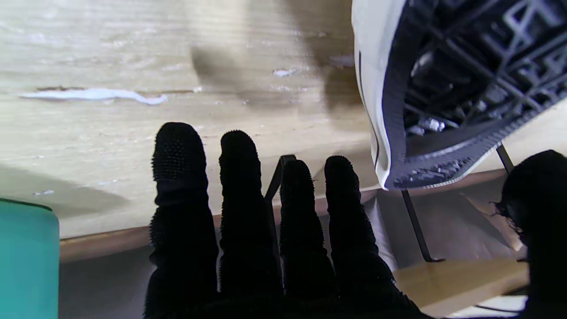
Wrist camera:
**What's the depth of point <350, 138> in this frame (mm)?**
227

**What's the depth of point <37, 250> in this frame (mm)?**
210

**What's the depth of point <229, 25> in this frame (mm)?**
93

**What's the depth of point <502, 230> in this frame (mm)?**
508

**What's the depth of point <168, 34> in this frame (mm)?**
91

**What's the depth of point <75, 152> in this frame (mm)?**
153

